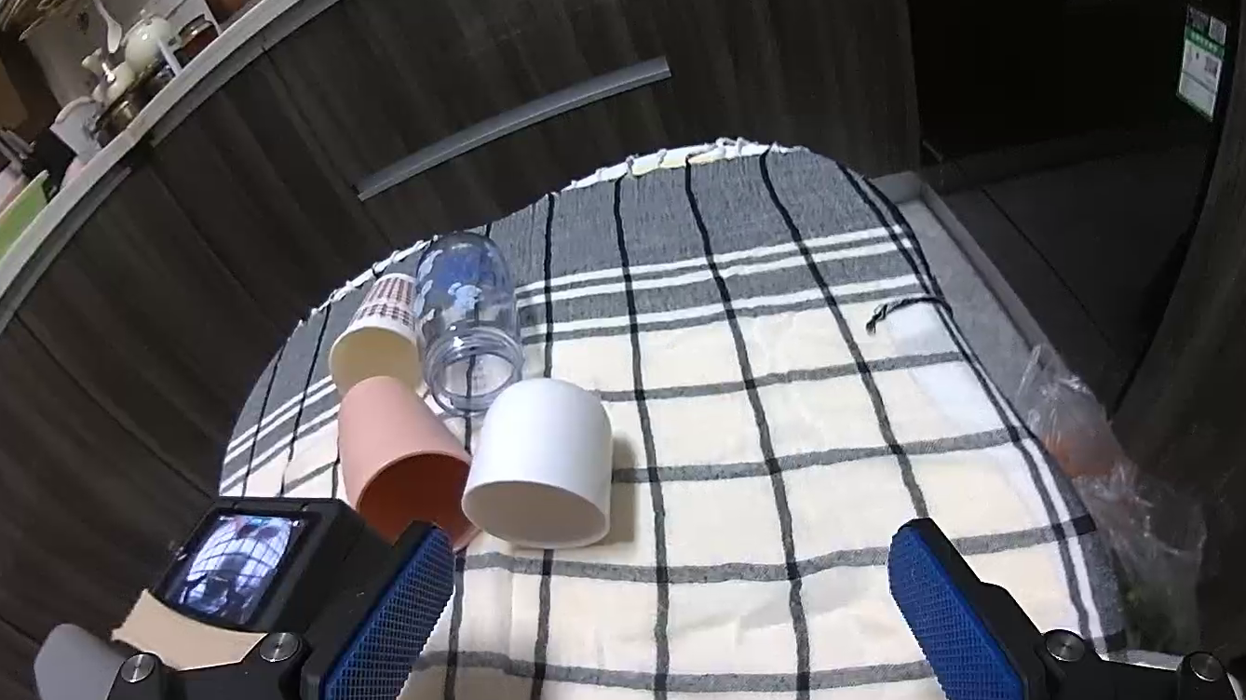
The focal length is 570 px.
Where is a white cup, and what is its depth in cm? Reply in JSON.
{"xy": [542, 473], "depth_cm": 22.3}
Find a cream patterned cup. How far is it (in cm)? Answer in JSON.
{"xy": [379, 333], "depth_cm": 32.9}
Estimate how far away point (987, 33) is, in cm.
54.0
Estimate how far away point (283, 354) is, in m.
0.48
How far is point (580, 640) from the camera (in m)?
0.23
